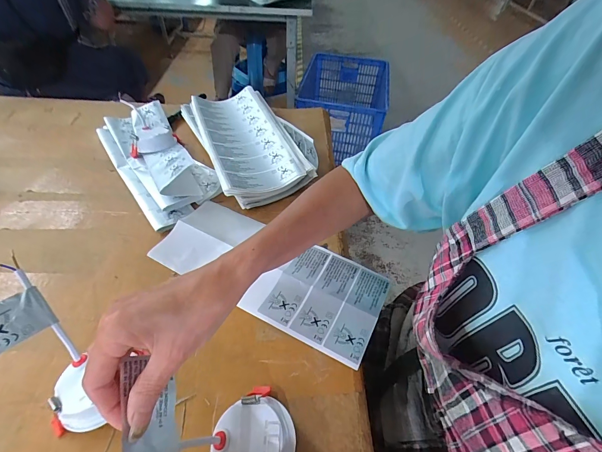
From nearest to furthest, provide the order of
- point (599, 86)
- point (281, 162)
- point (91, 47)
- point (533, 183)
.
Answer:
point (599, 86)
point (533, 183)
point (281, 162)
point (91, 47)

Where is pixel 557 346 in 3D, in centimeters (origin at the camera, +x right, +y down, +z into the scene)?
(14.5, 6.8, 17.2)

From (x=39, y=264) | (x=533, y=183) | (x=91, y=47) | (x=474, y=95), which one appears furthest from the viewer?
(x=91, y=47)

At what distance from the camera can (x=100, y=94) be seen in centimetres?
123.4

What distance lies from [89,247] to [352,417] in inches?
15.13

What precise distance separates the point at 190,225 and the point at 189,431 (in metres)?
0.243

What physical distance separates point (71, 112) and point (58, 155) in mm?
154

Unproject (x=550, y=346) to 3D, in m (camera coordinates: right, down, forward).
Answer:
(0.143, 0.070, 0.175)

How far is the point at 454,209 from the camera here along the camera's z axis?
0.865 ft

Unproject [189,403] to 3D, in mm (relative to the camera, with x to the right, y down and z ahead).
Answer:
(-107, 170, 292)

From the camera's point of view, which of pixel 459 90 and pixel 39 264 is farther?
pixel 39 264

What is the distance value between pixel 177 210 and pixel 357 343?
310 mm

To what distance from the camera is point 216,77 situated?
7.016 feet

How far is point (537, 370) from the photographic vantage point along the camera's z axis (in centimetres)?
18.0

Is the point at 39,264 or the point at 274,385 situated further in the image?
the point at 39,264

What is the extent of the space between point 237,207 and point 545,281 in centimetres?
38.4

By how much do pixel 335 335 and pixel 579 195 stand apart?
0.247 meters

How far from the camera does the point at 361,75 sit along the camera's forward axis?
209.8 cm

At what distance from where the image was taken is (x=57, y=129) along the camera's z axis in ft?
1.968

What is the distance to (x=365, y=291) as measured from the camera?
379 millimetres

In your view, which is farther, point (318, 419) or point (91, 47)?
point (91, 47)

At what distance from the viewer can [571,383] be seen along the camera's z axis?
0.547ft

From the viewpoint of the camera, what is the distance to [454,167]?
238mm
